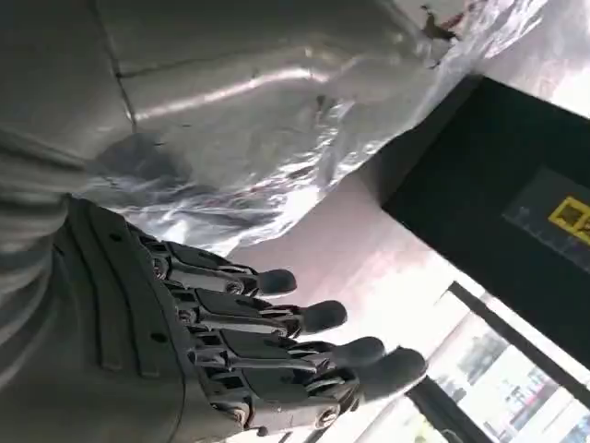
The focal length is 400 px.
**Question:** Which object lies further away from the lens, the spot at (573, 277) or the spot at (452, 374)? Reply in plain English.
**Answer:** Between the spot at (573, 277) and the spot at (452, 374), the greater distance from the camera belongs to the spot at (452, 374).

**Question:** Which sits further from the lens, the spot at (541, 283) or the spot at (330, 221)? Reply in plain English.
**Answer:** In this photo, of the spot at (330, 221) and the spot at (541, 283), the more distant one is the spot at (330, 221).

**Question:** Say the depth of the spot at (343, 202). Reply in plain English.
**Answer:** From where the picture was taken, the spot at (343, 202) is about 13.2 in away.

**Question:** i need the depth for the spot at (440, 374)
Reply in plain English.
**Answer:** The spot at (440, 374) has a depth from the camera of 97.4 in.

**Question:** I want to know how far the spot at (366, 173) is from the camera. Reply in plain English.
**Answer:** The spot at (366, 173) has a depth from the camera of 13.0 in.

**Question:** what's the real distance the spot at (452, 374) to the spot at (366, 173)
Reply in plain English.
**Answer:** The distance separating the spot at (452, 374) and the spot at (366, 173) is roughly 99.4 in.

